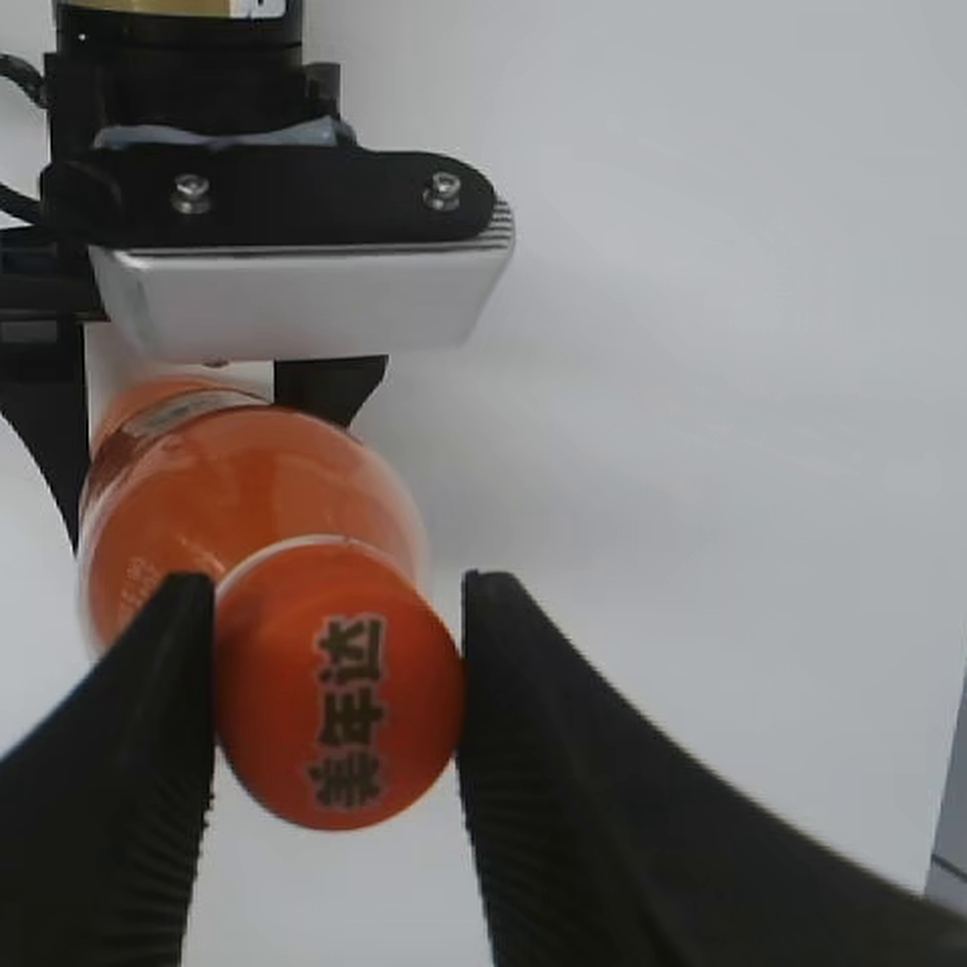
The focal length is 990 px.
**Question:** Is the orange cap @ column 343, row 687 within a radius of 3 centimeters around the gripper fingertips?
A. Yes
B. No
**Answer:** A. Yes

